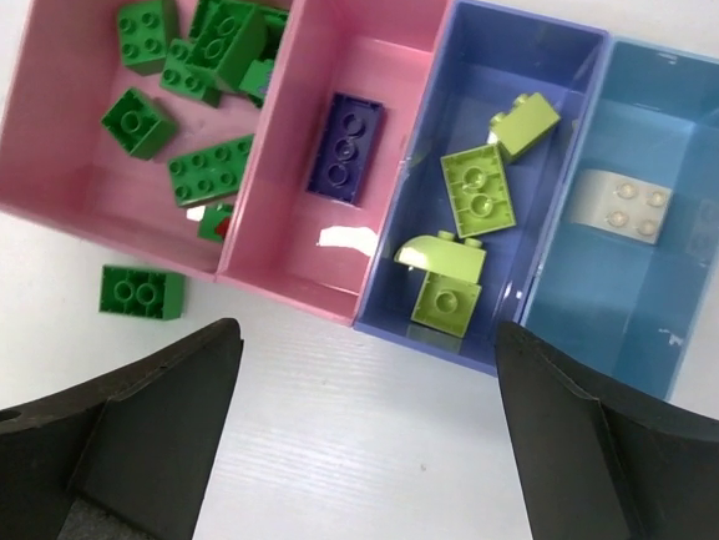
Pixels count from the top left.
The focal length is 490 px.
can see the beige brick: 1
pixel (487, 357) camera depth: 0.24 m
pixel of the purple brick: (345, 144)
tray position in the image: (288, 296)
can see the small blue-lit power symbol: 0
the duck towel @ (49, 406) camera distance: No duck towel visible
lens-to-pixel (36, 213) distance: 0.28 m
